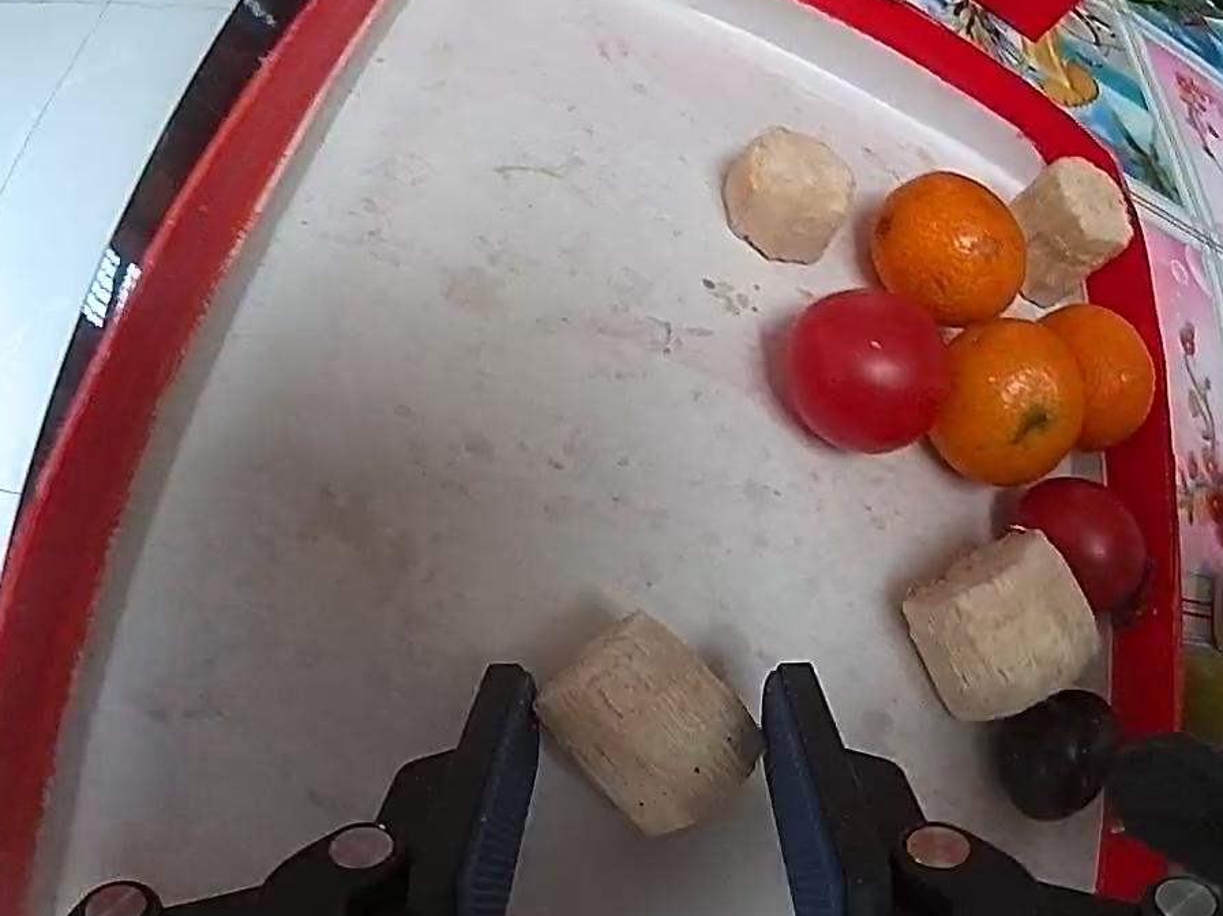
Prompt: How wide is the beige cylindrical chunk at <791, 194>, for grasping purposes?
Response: 2.6 centimetres

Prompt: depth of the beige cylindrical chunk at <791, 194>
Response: 16.2 centimetres

